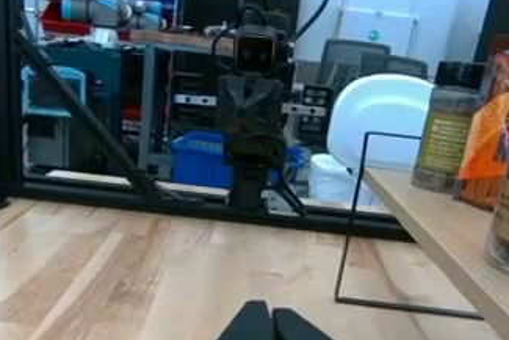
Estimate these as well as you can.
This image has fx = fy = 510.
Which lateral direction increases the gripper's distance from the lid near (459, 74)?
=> Left
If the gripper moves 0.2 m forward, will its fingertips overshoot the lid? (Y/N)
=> N
